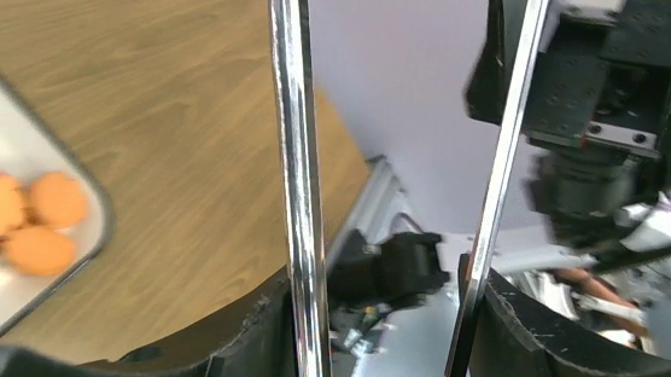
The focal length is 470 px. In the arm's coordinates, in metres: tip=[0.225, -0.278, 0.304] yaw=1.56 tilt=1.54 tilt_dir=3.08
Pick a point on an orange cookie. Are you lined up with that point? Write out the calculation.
Orange cookie: at (36, 250)
Going straight down, the gripper lands: below the picture
Gap right in the picture ≈ -0.016 m
Gap up in the picture ≈ 0.092 m
Picture right, in the arm's axes = (cos(yaw), sin(yaw)) = (cos(1.56), sin(1.56)) = (0.011, 1.000)
Picture up, in the arm's axes = (-sin(yaw), cos(yaw)) = (-1.000, 0.011)
Move = gap right × picture right + gap up × picture up = -0.016 × (0.011, 1.000) + 0.092 × (-1.000, 0.011) = (-0.092, -0.015) m
New position = tip + move = (0.225, -0.278) + (-0.092, -0.015) = (0.133, -0.293) m
Distance to move = √((-0.092)² + (-0.015)²) = 0.093 m
Lined up (within 0.02 m)? 0.093 ≥ 0.02, so no
